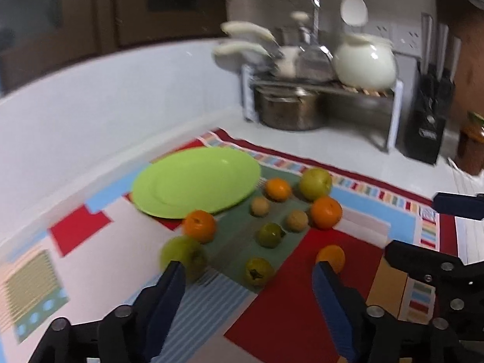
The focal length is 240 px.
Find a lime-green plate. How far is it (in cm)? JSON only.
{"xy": [211, 180], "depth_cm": 40.2}
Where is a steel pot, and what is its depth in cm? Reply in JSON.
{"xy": [285, 108], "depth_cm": 55.0}
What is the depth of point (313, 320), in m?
0.199
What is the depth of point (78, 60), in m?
0.308
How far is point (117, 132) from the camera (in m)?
0.388
